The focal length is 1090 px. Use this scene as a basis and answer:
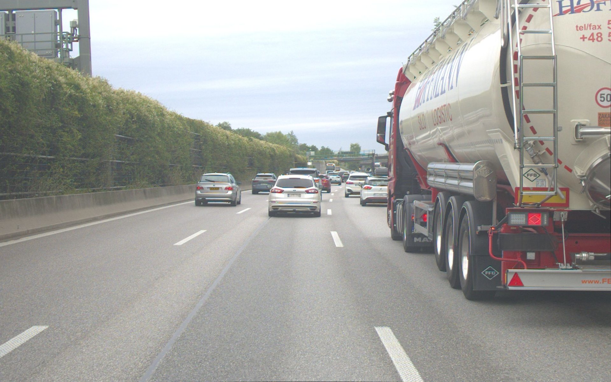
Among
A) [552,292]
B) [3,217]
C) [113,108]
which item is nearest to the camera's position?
[552,292]

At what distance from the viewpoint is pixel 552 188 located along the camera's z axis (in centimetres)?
957

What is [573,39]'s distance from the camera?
976 cm

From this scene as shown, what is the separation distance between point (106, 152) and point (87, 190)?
4.55 metres

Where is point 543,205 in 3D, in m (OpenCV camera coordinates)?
(2.17, 0.16, 9.84)

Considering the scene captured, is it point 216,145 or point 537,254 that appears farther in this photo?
point 216,145

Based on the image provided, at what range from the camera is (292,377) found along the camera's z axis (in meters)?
8.22

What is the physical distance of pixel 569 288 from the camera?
976 centimetres

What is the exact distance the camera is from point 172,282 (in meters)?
15.0

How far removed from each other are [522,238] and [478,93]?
2.09m

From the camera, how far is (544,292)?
9721mm

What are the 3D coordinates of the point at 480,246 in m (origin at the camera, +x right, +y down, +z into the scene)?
(2.07, 0.69, 12.79)

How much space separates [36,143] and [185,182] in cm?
2723

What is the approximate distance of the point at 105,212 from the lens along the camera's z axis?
33929 mm

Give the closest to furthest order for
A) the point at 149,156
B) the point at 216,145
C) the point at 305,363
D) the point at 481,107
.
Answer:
the point at 305,363 → the point at 481,107 → the point at 149,156 → the point at 216,145

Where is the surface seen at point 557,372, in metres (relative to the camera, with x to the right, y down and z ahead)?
(2.00, 1.45, 8.57)

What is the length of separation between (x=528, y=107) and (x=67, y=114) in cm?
2386

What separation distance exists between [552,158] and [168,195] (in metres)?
40.1

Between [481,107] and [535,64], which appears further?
[481,107]

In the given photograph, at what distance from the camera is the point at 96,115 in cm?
3564

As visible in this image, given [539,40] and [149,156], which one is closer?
[539,40]

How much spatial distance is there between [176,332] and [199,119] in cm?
5657

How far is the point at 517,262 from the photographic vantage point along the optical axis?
33.4ft
